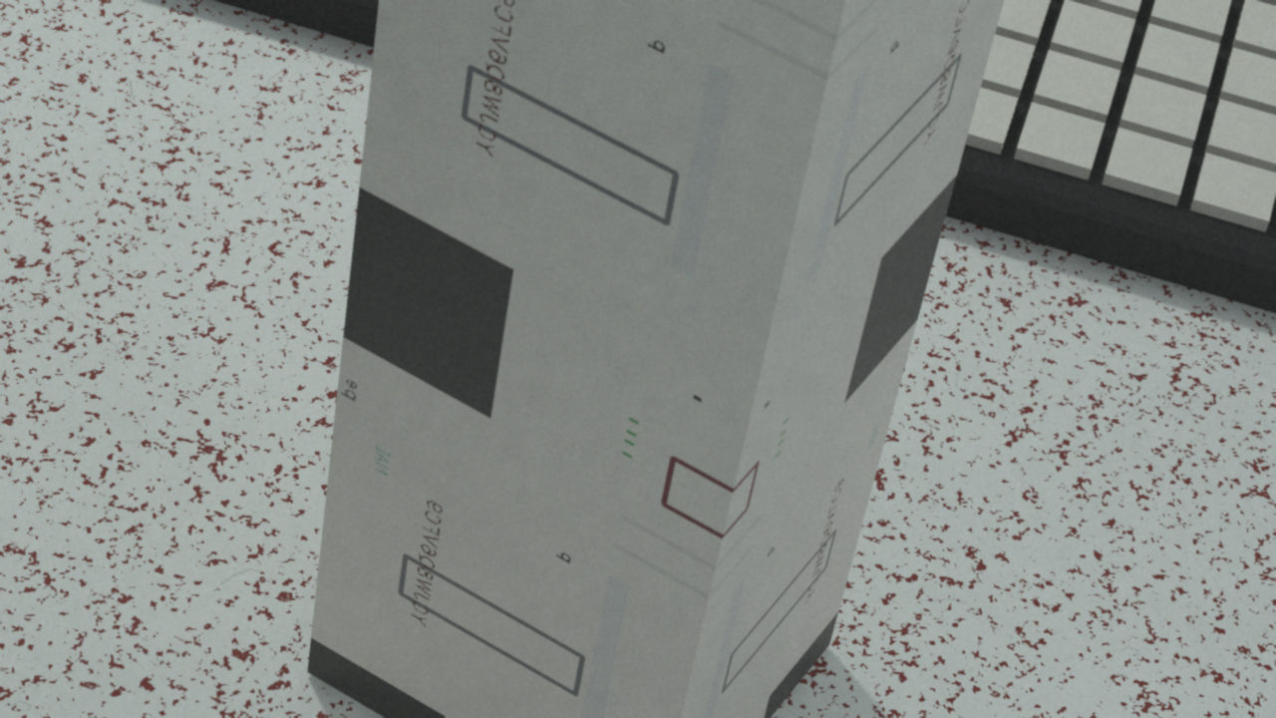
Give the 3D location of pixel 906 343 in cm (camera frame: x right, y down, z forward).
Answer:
(4.5, -0.3, 56.8)

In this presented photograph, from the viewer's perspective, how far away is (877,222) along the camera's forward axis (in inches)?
20.33

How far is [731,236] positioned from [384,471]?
9.9 cm

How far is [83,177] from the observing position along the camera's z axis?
2.258ft

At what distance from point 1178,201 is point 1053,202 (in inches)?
1.06

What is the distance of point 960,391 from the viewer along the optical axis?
0.679 m

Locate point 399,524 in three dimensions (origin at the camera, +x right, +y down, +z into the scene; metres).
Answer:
(-0.040, 0.027, 0.565)

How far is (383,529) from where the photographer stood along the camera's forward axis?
568 millimetres

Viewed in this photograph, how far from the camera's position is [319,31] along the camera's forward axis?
73.0 cm

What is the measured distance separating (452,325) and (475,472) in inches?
1.15

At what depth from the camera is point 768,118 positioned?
469 mm

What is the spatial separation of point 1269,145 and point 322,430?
0.215 meters

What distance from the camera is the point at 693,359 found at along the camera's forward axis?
504 mm

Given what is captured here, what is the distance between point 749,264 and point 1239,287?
0.796 feet

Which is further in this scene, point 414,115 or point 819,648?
point 819,648

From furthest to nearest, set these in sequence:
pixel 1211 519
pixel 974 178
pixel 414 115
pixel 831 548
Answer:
1. pixel 974 178
2. pixel 1211 519
3. pixel 831 548
4. pixel 414 115

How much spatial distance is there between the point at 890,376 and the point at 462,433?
0.076 metres

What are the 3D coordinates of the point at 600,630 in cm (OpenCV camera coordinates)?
(-0.6, 4.4, 55.2)

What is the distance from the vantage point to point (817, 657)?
62.2 cm

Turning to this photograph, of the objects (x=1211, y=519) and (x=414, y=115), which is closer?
(x=414, y=115)

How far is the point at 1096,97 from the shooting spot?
0.724 metres

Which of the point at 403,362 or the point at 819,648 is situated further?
the point at 819,648

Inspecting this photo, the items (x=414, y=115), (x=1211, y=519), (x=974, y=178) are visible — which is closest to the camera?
(x=414, y=115)
